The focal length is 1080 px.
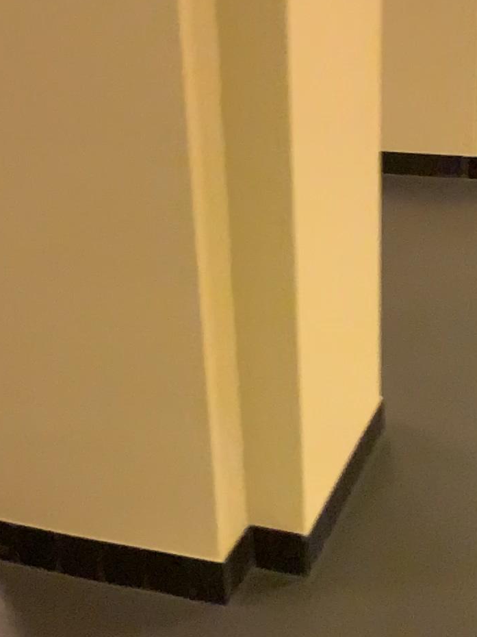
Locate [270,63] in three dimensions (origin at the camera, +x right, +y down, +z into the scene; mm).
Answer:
(52, -406, 1719)

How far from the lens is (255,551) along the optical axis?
7.04ft

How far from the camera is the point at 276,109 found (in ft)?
5.75

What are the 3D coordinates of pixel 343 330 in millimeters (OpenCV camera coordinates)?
(209, 24, 2172)

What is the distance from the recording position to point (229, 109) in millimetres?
1749

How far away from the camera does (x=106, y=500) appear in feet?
6.90

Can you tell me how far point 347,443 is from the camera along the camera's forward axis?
7.44 feet

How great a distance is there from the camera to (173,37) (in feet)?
5.39

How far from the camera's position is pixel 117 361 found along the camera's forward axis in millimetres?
1956

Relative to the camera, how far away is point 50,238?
6.25 feet

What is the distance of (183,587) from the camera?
212 cm
